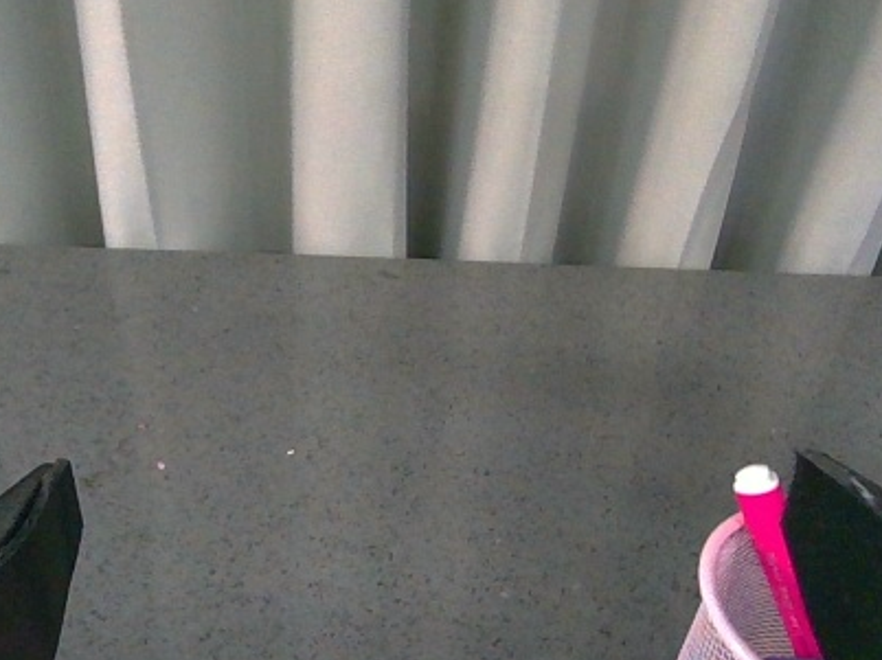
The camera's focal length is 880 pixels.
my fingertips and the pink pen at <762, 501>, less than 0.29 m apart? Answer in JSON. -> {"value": true}
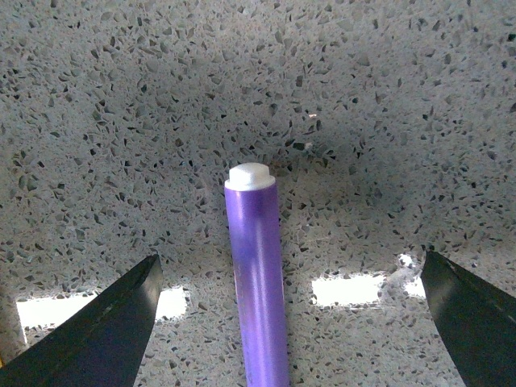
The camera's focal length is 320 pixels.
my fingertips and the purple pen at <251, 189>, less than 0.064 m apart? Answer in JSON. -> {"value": true}
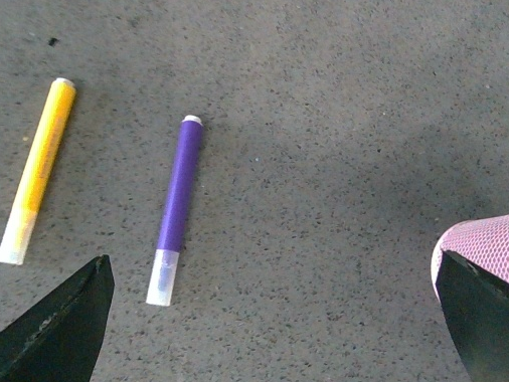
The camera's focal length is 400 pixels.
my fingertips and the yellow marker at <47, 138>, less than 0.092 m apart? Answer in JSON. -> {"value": false}
